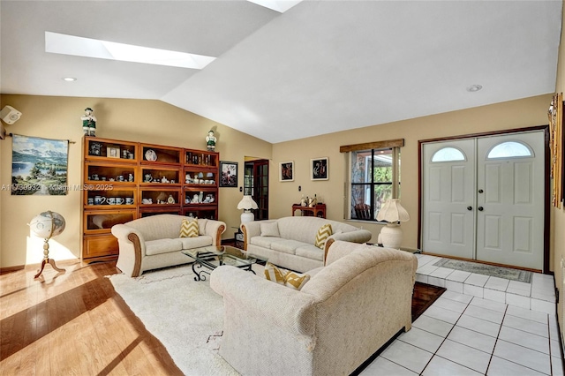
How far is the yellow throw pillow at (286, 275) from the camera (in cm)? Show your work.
Opposite edges: (264, 269), (305, 283)
Physical size ≈ 29.7 cm
Size in pixels = √((305 - 264)² + (283 - 269)²) = 43 px
Focal length ≈ 270 px
Depth = focal length × physical size / size in pixels = 270 × 29.7 / 43 = 186.5 cm
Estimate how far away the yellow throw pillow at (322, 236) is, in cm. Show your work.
Opposite edges: (330, 223), (315, 246)
Physical size ≈ 40.5 cm
Size in pixels = √((330 - 315)² + (246 - 223)²) = 27 px
Depth = focal length × physical size / size in pixels = 270 × 40.5 / 27 = 405.0 cm
